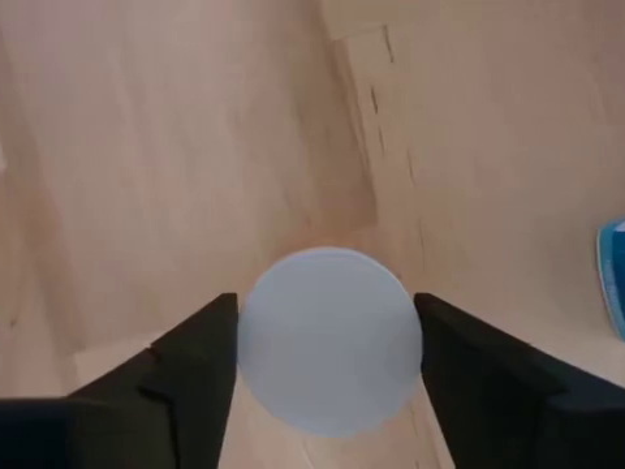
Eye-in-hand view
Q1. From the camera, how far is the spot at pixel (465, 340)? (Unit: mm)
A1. The depth is 80 mm.

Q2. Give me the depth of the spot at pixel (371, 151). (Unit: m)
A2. It's about 0.16 m away.

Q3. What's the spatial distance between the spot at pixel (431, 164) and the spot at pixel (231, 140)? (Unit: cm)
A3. approx 8 cm

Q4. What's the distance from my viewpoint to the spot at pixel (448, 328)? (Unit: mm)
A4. 86 mm from the camera.

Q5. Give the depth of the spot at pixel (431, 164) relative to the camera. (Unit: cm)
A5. 16 cm from the camera.

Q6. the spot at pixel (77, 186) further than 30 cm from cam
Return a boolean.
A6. false

